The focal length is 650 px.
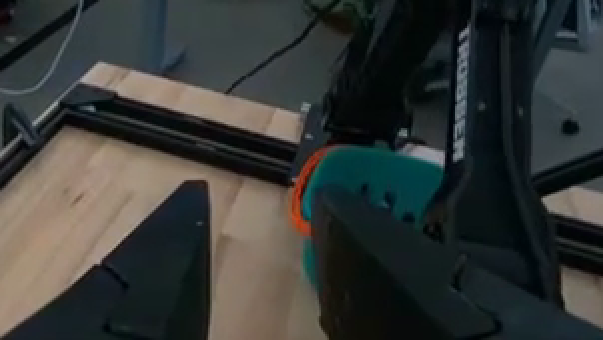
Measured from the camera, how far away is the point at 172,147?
0.820 m

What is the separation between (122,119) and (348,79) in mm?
312

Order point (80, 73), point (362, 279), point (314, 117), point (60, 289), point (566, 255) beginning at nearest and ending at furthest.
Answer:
1. point (362, 279)
2. point (60, 289)
3. point (566, 255)
4. point (314, 117)
5. point (80, 73)

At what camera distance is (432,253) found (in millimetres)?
82

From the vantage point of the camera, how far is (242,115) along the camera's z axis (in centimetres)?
92.9

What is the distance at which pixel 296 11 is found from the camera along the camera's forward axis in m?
3.804

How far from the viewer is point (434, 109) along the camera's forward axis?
2947 millimetres

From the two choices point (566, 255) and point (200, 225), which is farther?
point (566, 255)

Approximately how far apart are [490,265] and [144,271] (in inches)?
13.03

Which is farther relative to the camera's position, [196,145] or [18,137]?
[196,145]

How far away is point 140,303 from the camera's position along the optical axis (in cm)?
6.5

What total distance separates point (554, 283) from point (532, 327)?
1.123 feet

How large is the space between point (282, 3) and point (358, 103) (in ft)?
10.790

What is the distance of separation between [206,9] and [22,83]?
1331 mm

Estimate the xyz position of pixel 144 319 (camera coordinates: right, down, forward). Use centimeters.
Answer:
(-1.5, 1.4, 6.2)

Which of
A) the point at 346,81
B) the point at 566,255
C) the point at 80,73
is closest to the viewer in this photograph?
the point at 346,81

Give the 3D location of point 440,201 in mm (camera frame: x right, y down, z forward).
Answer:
(79, 17, 400)

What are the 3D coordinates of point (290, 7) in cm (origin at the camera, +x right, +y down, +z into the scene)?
(-7.2, -96.9, 381.9)

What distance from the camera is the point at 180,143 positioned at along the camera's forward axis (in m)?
0.825

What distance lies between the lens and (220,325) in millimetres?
614

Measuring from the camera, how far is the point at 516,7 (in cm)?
43.2

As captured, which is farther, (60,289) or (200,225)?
(60,289)

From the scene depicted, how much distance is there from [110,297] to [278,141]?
2.646ft
